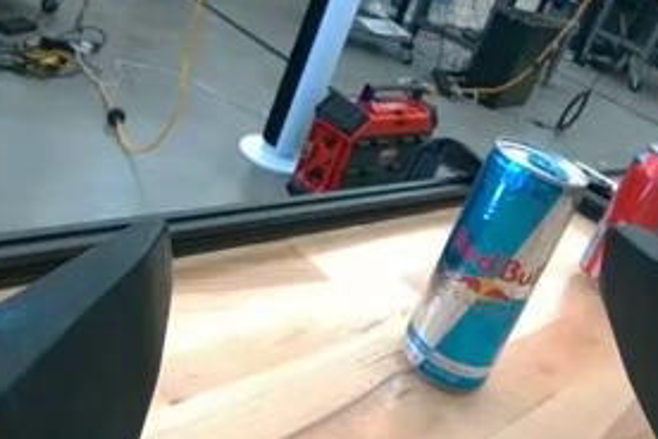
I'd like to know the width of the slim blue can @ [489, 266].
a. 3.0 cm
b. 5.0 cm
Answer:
b
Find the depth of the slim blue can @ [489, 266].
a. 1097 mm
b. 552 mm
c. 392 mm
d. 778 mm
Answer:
c
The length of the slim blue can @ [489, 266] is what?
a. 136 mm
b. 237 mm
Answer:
a
